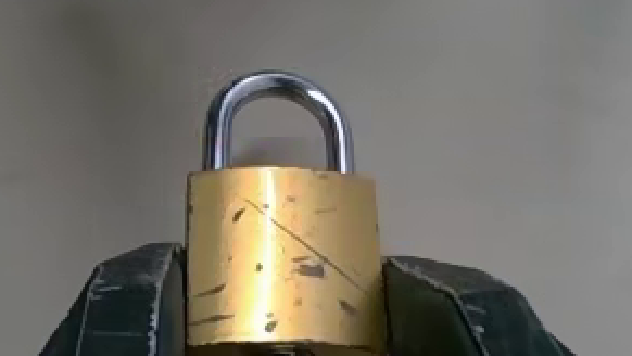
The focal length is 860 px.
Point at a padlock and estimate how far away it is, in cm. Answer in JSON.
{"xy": [283, 261], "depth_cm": 9.7}
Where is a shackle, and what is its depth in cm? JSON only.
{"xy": [268, 83], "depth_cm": 12.0}
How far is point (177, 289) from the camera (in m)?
0.096
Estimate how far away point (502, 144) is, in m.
0.131
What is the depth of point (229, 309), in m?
0.096
